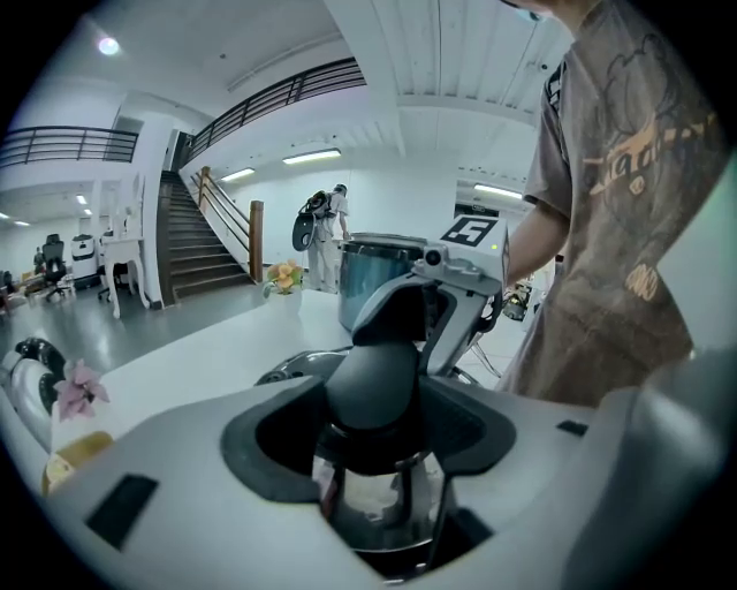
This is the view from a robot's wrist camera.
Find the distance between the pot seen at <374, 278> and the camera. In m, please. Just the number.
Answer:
0.289
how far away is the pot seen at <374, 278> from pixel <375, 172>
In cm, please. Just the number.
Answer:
337.9
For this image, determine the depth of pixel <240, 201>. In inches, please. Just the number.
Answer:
146.5
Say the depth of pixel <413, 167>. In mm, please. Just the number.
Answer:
2651
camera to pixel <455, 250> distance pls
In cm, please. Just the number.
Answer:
17.0
